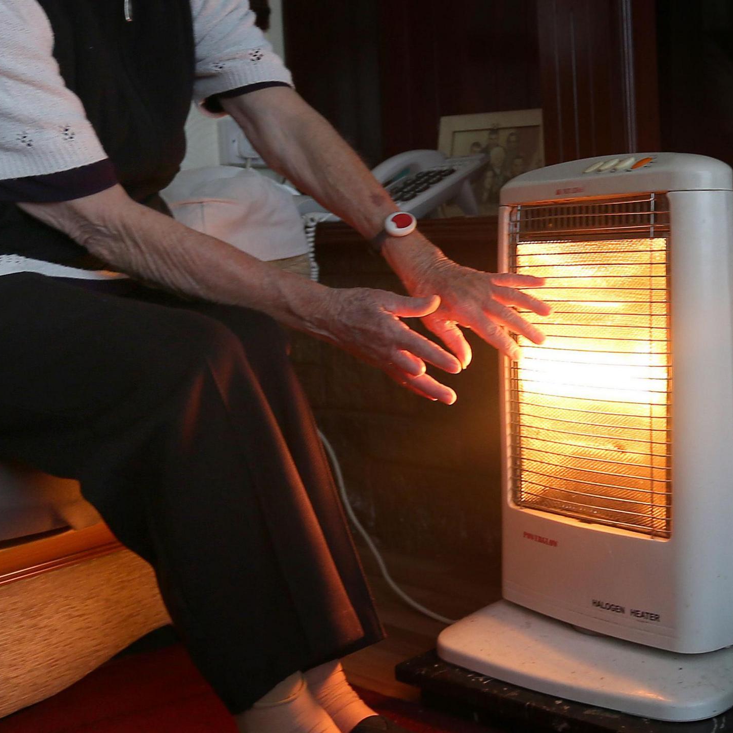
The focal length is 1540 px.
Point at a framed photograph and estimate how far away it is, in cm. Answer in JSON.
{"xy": [495, 143], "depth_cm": 203.3}
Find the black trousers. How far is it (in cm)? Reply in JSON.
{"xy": [148, 450], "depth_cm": 127.9}
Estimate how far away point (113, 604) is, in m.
1.622
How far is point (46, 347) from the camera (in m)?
1.319
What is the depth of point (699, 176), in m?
1.391
